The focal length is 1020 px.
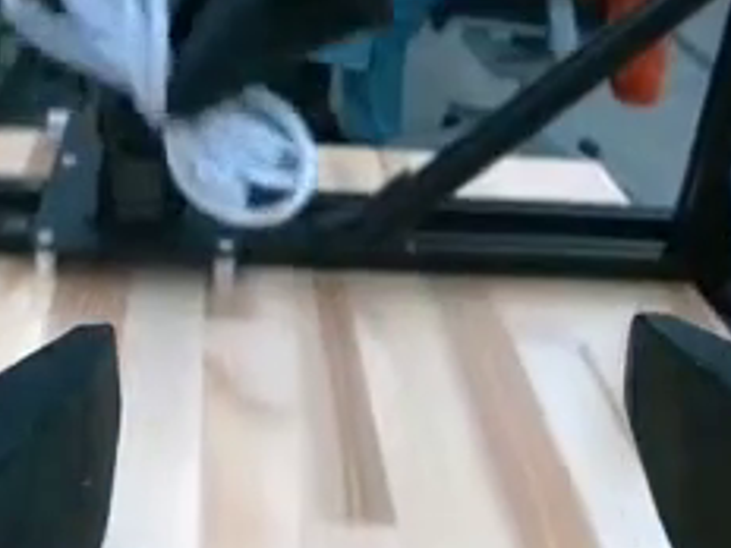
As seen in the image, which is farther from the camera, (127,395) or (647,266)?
(647,266)

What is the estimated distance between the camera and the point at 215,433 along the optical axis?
1.652 feet

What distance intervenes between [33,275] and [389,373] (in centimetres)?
21.9

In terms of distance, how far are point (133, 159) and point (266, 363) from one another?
0.488 feet

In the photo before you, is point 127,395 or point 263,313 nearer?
point 127,395

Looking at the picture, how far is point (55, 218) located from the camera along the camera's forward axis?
614 mm

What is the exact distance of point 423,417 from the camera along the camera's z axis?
1.757 feet

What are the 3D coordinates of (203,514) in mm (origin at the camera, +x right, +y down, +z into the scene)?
(-73, 106, 457)

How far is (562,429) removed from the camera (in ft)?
1.785

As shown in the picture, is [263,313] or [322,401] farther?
[263,313]

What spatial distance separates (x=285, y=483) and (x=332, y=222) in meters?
0.215

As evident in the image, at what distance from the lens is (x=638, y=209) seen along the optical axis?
28.26 inches

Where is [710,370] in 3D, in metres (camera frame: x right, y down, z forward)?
(0.030, 0.008, 0.094)

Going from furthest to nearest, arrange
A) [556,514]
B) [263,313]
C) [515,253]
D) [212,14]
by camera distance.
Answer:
1. [515,253]
2. [263,313]
3. [556,514]
4. [212,14]

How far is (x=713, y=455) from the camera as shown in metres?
0.093

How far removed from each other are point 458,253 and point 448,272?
0.014m

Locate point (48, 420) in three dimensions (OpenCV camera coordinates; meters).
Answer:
(-0.025, 0.012, 0.081)

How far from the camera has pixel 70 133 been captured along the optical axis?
70.5 centimetres

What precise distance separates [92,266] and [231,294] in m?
0.088

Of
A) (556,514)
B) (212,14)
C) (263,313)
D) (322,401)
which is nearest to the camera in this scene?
(212,14)

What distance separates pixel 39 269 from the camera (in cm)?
60.5

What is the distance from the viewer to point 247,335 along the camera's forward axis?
57.7cm

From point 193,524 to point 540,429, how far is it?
0.622ft
